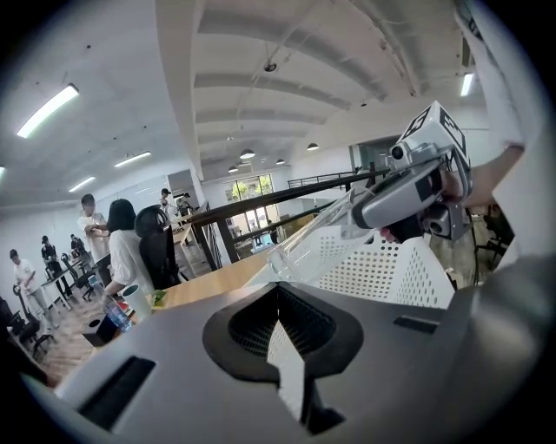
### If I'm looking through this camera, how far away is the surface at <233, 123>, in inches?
I'd say 149.0 inches.

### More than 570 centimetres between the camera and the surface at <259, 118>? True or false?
false

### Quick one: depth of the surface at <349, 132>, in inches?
181.6 inches.

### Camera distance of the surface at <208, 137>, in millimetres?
About 4076 millimetres.

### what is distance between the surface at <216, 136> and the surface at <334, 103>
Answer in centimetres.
Best guess: 447.8 centimetres.

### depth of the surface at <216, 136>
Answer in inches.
166.6 inches from the camera.

